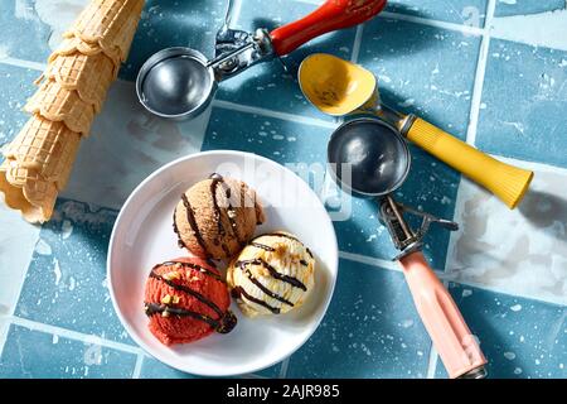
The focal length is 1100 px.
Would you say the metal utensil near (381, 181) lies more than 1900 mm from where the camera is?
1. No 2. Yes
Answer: 1
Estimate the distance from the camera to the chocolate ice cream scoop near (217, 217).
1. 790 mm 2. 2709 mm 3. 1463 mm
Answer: 1
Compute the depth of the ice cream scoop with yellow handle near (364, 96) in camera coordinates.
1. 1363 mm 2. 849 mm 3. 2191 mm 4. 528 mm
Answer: 2
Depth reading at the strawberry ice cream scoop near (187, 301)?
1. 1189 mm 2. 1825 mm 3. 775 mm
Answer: 3
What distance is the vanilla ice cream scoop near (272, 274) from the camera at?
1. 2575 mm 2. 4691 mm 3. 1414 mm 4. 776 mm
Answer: 4
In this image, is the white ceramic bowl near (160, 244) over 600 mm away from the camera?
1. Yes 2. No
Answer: 1
